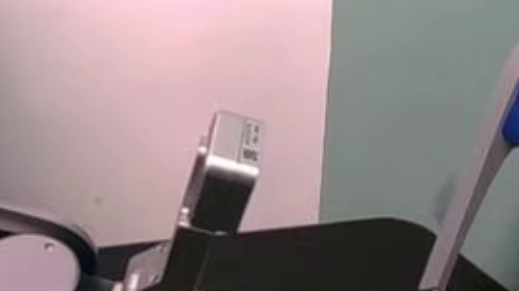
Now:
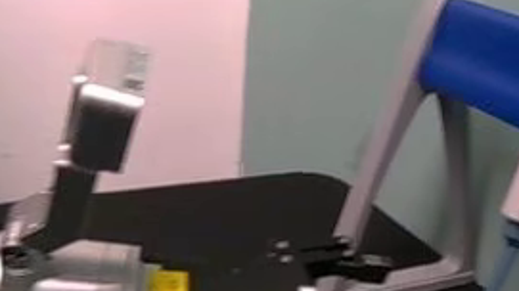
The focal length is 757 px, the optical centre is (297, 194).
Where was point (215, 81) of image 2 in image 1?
[297, 128]
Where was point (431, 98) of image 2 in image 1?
[516, 151]
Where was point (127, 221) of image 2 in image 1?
[217, 266]
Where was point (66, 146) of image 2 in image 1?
[186, 209]
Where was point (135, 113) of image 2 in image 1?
[252, 182]
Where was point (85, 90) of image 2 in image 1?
[209, 161]
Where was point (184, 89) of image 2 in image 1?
[268, 136]
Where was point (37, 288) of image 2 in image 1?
out of view
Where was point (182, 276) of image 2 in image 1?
out of view
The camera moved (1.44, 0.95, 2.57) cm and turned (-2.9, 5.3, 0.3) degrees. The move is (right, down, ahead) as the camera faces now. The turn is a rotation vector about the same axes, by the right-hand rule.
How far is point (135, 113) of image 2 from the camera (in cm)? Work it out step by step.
In image 1: (252, 182)
Lens distortion: small
Without the rotation = (252, 182) rotated by (2.9, -5.3, -0.3) degrees = (181, 144)
Shift in x = 181 − 135 = 46 px
Pixels from centre = 181 − 297 = -116 px
Depth = (focal length × move right − pixels from centre × move ahead) ÷ shift = (757 × 1.44 − (-116) × 2.57) ÷ 46 = (1090.08 − (-298.12)) ÷ 46 = 1388.2 ÷ 46 = 30.2 cm
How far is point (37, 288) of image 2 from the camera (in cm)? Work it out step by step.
In image 1: out of view, so can't triangulate
Estimated depth ≈ 37.7 cm
